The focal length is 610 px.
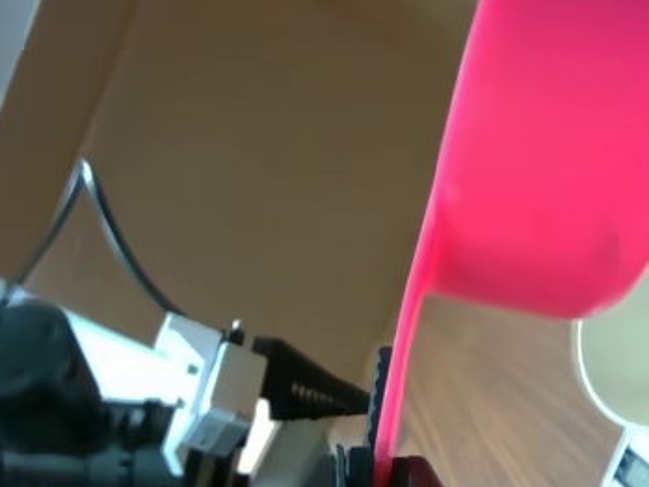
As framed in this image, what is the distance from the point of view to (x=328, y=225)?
107.6 cm

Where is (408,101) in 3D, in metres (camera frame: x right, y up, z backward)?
(0.148, 0.248, -1.051)

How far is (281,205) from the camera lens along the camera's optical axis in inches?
42.07

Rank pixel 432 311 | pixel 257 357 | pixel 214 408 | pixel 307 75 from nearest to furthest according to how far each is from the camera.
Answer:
1. pixel 214 408
2. pixel 257 357
3. pixel 432 311
4. pixel 307 75

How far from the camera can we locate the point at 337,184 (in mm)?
1066

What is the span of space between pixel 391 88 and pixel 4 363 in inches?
33.96

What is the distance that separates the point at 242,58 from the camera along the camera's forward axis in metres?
1.034

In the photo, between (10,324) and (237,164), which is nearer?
(10,324)

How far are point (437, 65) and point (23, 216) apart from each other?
0.752 m

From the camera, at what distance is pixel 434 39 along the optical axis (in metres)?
1.042

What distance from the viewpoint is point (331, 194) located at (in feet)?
3.505

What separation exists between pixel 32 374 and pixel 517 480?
15.97 inches

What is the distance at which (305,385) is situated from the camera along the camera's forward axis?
1.265ft

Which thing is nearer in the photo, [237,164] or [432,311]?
[432,311]

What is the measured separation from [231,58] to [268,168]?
0.190 metres

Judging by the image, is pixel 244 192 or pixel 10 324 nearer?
pixel 10 324

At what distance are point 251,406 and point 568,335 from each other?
0.360 metres

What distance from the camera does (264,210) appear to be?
107.0 centimetres

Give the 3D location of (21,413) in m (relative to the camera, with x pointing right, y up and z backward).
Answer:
(-0.145, -0.082, -0.299)

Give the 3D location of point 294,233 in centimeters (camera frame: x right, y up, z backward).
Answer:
(-4.9, 1.8, -107.7)

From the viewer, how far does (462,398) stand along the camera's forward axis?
68.0 cm

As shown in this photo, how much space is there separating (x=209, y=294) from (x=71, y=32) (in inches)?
18.98

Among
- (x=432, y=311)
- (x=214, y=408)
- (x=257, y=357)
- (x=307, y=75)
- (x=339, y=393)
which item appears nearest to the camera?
(x=214, y=408)
